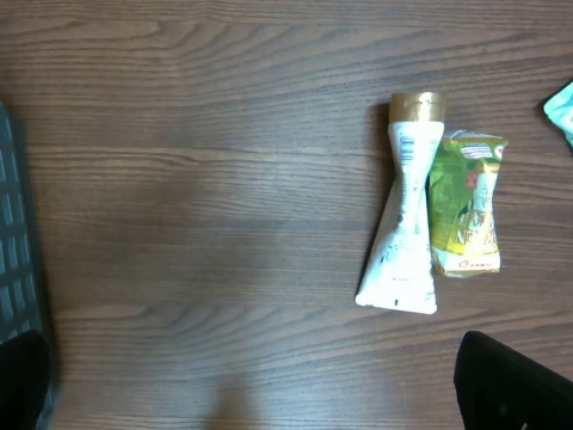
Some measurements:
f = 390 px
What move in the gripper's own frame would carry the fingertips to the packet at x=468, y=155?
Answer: 193 millimetres to the right; 28 millimetres down; 253 millimetres forward
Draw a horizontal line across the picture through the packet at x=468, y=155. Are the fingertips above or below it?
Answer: Below
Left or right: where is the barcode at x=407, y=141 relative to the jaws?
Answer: Right
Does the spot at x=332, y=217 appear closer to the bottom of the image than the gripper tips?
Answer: No
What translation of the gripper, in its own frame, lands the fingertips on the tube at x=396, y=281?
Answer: 146 millimetres to the right; 150 millimetres down; 239 millimetres forward
